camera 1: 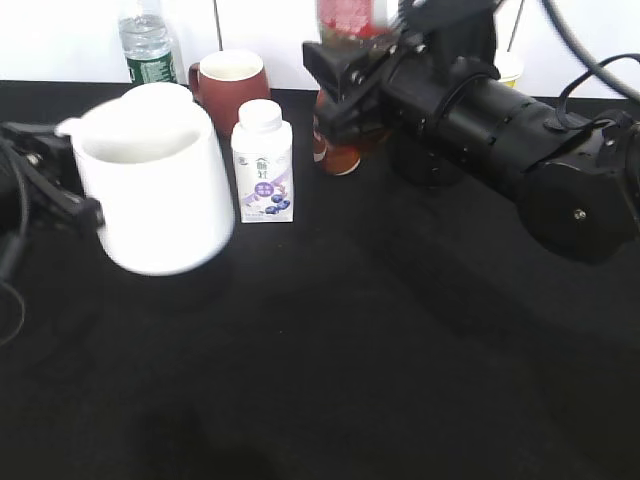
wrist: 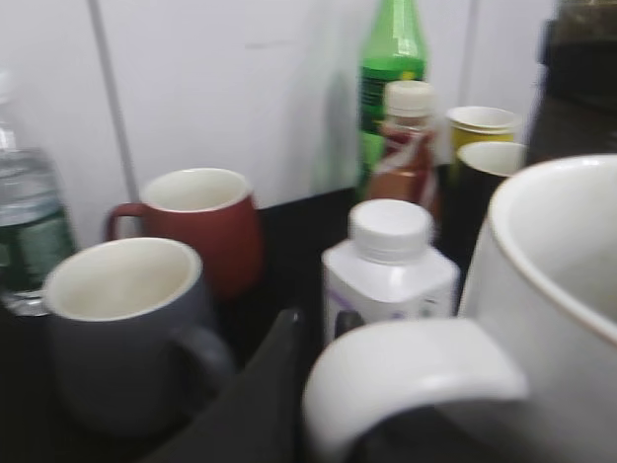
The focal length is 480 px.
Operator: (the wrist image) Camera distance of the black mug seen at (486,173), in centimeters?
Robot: 38.3 cm
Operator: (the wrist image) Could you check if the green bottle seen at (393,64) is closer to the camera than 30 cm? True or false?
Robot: False
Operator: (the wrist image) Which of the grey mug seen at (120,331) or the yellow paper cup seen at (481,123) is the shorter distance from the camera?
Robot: The grey mug
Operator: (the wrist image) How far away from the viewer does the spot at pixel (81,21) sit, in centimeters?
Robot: 36.5 cm
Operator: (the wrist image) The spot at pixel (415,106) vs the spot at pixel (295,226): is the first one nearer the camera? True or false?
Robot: True
